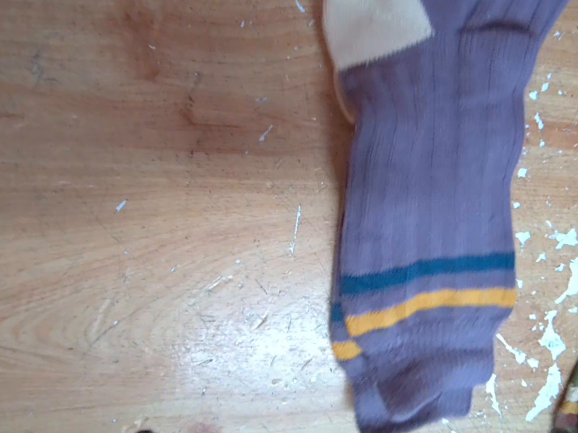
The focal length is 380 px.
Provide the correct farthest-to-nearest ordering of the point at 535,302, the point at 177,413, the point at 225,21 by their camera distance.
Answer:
the point at 535,302 > the point at 177,413 > the point at 225,21

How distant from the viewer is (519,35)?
0.569 ft

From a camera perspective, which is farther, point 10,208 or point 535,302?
point 535,302

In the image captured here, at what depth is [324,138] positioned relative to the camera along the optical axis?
0.591ft

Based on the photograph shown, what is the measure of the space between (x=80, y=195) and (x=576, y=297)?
0.898 ft

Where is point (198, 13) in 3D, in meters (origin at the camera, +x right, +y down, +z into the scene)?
(-0.035, -0.077, 0.166)

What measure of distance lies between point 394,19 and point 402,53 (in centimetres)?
1.4

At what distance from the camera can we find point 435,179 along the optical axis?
0.584 feet

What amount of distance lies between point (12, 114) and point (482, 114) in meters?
0.199

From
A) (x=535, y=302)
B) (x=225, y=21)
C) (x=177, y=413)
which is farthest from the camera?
(x=535, y=302)

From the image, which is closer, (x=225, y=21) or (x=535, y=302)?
(x=225, y=21)

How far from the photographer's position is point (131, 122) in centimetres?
16.9

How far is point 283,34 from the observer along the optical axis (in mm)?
171

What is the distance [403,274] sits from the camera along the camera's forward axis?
177 millimetres

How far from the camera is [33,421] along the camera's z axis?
0.181 metres

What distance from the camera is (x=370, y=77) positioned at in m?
0.169

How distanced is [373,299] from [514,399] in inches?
5.16

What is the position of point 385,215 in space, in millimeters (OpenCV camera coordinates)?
(47, -1, 175)

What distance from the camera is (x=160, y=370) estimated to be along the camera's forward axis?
18.5 centimetres

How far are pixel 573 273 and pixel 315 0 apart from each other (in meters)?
0.208

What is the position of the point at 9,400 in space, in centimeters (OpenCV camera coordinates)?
(-11.6, 7.4, 17.8)

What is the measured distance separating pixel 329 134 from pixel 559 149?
13.5cm
